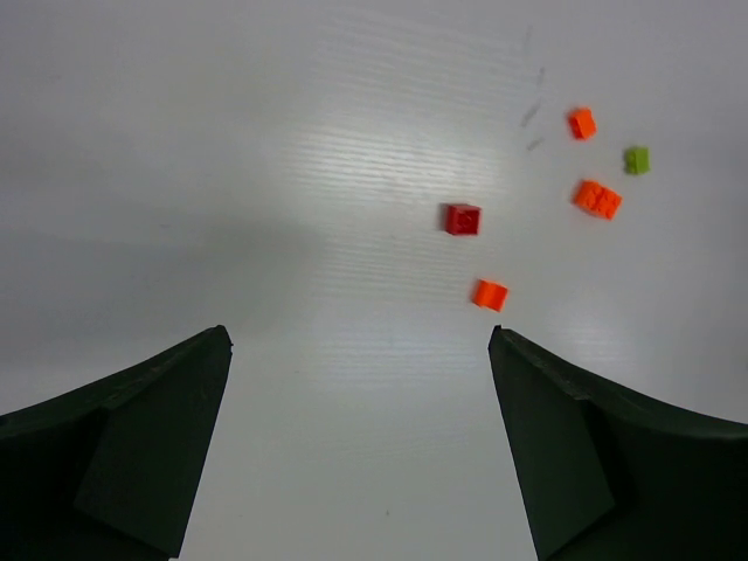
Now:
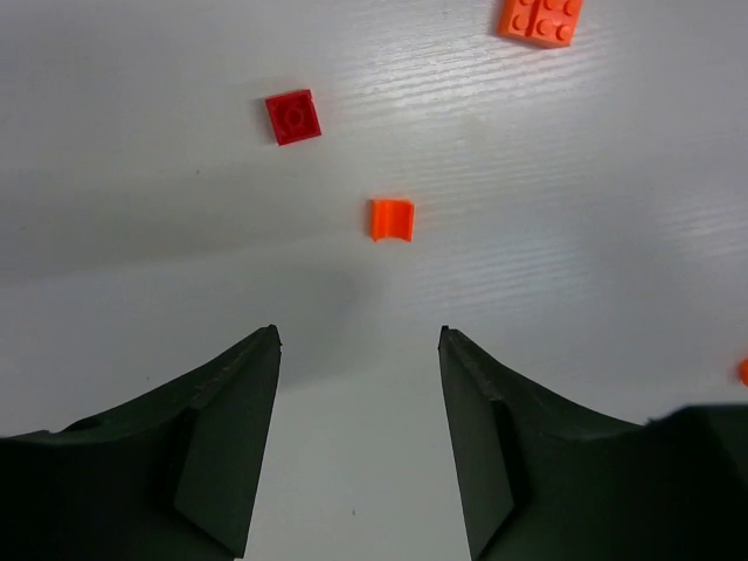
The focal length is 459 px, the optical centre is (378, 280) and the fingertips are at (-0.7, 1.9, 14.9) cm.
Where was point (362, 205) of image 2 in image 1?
[473, 281]
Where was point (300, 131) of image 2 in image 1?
[466, 229]
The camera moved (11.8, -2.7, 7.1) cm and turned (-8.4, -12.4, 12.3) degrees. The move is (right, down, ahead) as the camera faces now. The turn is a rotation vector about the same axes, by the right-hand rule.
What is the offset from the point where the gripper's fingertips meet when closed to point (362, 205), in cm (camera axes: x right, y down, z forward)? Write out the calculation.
Same point in image 1: (473, 281)
Lens distortion: small
Without the rotation = (473, 281) rotated by (8.4, 12.4, -12.3) degrees = (575, 178)
Disparity in x = 575 − 362 = 213 px
Pixels from centre = 575 − 378 = 197 px
Depth = (focal length × move right − pixels from centre × move ahead) / disparity = (459 × 11.8 − 197 × 7.1) / 213 = (5416.2 − 1398.7) / 213 = 4017.5 / 213 = 18.9 cm
Right of the camera = (x − centre x) × depth / focal length = (362 − 378) × 18.9 / 459 = -0.7 cm
Down from the camera = (y − centre y) × depth / focal length = (205 − 280) × 18.9 / 459 = -3.1 cm
From the fingertips = (right, down, depth) − fingertips = (-0.7, -3.1, 18.9) − (-0.7, 1.9, 14.9) = (0.0, -5.0, 4.0) cm
Would the fingertips close on that exact spot? no
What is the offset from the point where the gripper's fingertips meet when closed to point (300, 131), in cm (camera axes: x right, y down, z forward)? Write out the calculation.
Same point in image 1: (466, 229)
Lens distortion: small
Without the rotation = (466, 229) rotated by (8.4, 12.4, -12.3) degrees = (557, 123)
Disparity in x = 557 − 300 = 257 px
Pixels from centre = 557 − 378 = 179 px
Depth = (focal length × move right − pixels from centre × move ahead) / disparity = (459 × 11.8 − 179 × 7.1) / 257 = (5416.2 − 1270.9) / 257 = 4145.3 / 257 = 16.1 cm
Right of the camera = (x − centre x) × depth / focal length = (300 − 378) × 16.1 / 459 = -2.7 cm
Down from the camera = (y − centre y) × depth / focal length = (131 − 280) × 16.1 / 459 = -5.2 cm
From the fingertips = (right, down, depth) − fingertips = (-2.7, -5.2, 16.1) − (-0.7, 1.9, 14.9) = (-2.0, -7.1, 1.2) cm
Would the fingertips close on that exact spot? no
